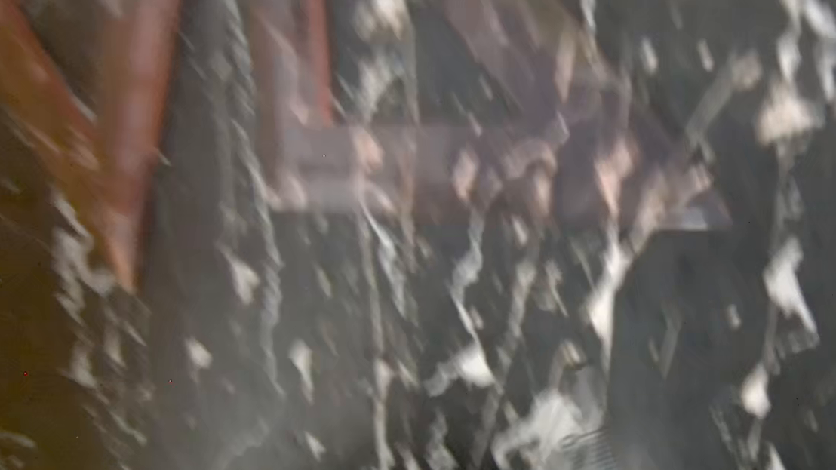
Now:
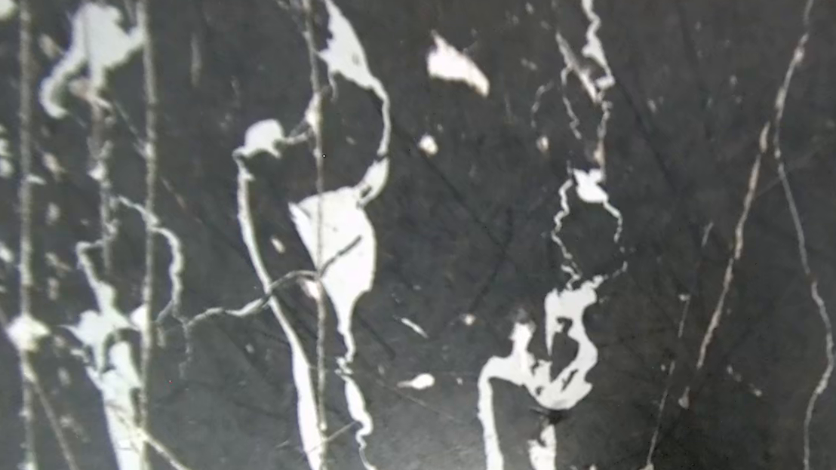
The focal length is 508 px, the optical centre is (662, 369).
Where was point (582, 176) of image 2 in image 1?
out of view
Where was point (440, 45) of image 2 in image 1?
out of view
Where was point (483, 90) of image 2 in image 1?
out of view
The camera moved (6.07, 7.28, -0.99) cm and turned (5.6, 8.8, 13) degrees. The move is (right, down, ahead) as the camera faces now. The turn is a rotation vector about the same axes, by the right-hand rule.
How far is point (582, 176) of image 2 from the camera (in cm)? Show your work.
In image 1: out of view, so can't triangulate
Depth by eye ≈ 8.9 cm
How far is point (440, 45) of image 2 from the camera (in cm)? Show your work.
In image 1: out of view, so can't triangulate
Depth by eye ≈ 8.7 cm
